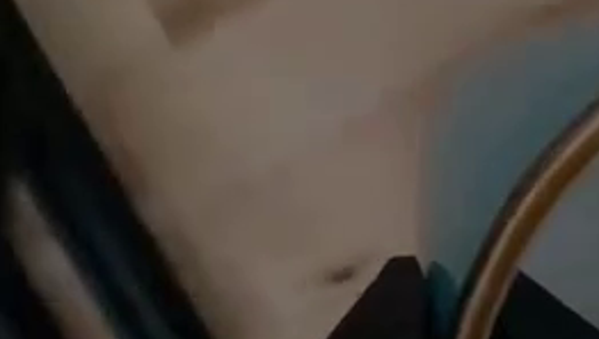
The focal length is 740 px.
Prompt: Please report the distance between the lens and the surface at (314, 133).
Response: Roughly 244 millimetres.

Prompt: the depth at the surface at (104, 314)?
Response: Roughly 268 millimetres.

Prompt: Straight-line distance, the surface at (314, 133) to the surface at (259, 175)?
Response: Roughly 24 millimetres.

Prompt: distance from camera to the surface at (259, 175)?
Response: Roughly 253 millimetres.

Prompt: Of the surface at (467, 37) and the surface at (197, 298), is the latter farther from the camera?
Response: Yes.

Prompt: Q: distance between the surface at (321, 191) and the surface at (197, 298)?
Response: Roughly 62 millimetres.

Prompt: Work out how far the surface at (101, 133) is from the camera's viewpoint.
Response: Roughly 267 millimetres.

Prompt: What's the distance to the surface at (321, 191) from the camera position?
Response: Roughly 248 millimetres.

